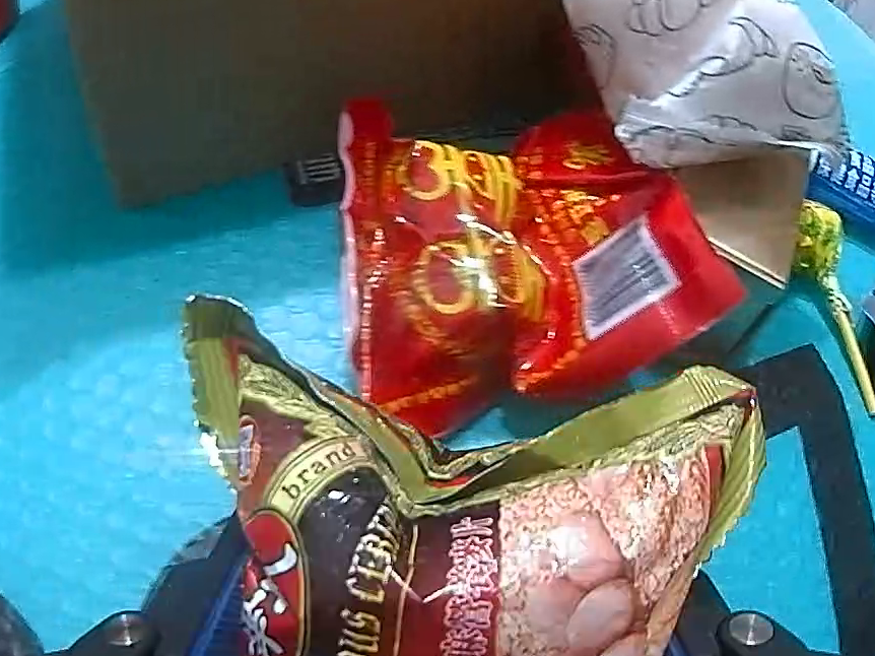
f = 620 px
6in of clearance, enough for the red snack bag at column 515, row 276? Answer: yes
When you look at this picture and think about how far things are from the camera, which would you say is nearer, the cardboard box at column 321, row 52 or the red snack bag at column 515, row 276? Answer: the red snack bag
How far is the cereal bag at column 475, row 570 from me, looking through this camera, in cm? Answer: ~7.1cm
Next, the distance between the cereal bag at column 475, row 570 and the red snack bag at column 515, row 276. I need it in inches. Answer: ~3.0in
